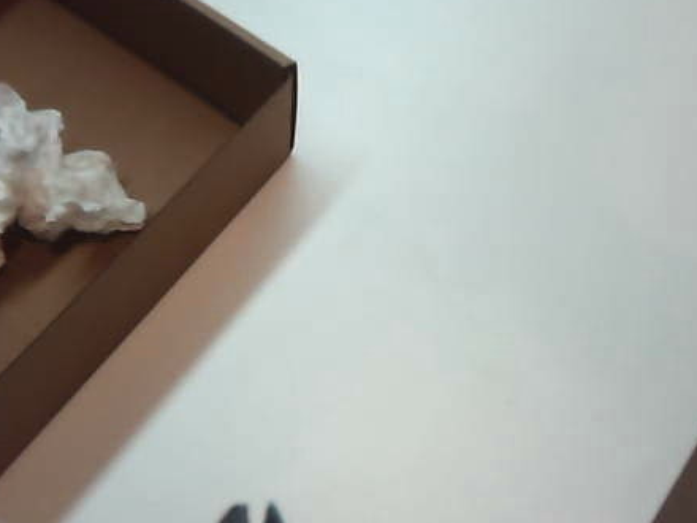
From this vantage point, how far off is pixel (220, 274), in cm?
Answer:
That's 31.3 cm.
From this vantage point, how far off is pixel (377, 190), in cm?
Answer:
That's 33.7 cm.
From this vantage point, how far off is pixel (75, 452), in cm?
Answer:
That's 27.9 cm.
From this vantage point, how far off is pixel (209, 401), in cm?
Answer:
That's 29.1 cm.
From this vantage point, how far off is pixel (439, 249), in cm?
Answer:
That's 32.8 cm.
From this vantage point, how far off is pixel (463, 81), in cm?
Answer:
That's 36.7 cm.
